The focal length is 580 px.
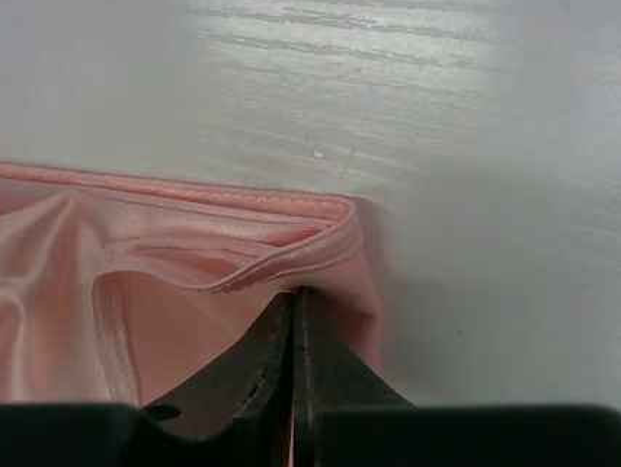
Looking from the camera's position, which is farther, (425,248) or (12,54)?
(12,54)

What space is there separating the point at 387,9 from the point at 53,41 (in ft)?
0.309

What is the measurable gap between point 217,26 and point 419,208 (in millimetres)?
66

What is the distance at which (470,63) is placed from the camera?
0.123m

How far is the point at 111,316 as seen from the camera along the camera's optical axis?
0.169 metres

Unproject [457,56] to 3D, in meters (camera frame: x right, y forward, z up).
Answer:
(0.032, 0.123, 0.038)

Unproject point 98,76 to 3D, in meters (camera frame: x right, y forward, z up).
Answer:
(-0.058, 0.156, 0.043)

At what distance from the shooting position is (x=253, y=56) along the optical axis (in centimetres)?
13.9

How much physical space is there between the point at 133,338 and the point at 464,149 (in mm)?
109

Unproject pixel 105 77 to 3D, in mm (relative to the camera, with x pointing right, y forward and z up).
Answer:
(-56, 155, 42)

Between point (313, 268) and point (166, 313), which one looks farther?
point (166, 313)

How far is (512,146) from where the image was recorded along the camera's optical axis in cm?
12.4

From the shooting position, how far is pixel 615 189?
0.120 meters

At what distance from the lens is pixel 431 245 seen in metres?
0.137

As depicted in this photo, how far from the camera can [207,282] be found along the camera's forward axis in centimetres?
14.9

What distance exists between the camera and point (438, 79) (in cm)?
12.6

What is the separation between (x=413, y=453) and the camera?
3.2 cm

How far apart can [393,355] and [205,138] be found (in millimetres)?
74

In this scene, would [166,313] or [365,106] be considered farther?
[166,313]

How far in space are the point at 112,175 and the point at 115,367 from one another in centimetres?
5.8
